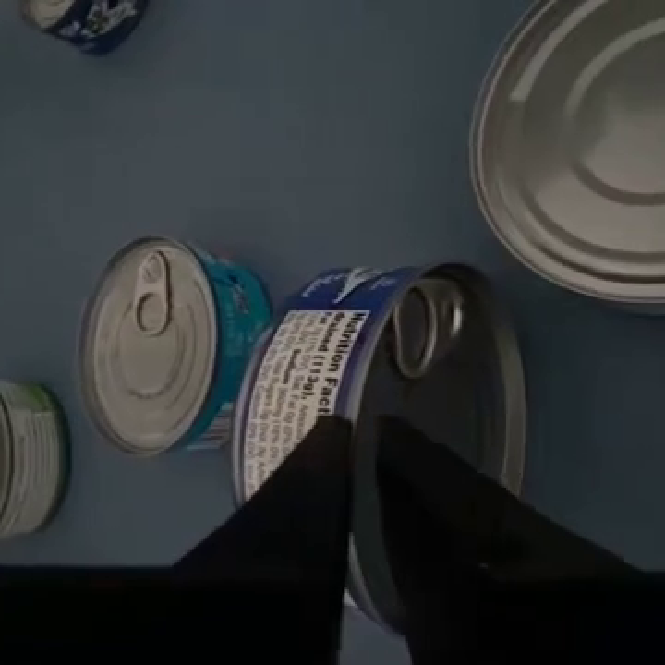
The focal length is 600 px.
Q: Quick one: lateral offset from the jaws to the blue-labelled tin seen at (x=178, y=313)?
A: 5.8 centimeters left, more or less.
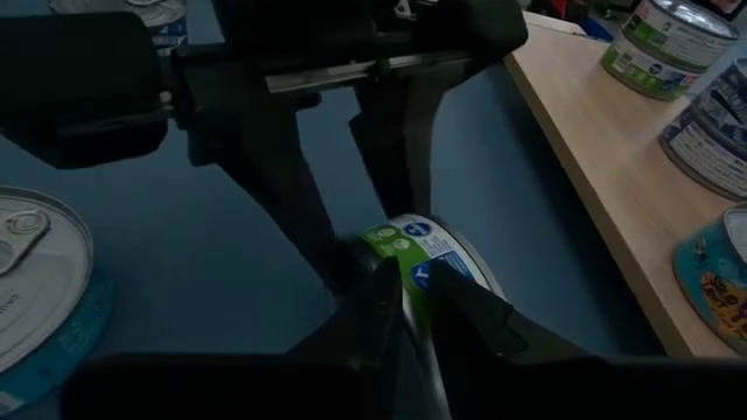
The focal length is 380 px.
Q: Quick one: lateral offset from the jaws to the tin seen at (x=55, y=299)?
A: 12.5 centimeters left, more or less.
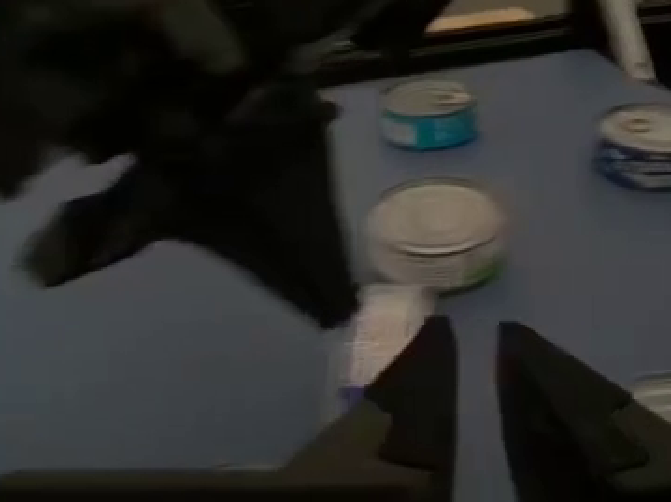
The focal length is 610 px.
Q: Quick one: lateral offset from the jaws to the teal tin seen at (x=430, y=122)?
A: 1.0 centimeters left, more or less.
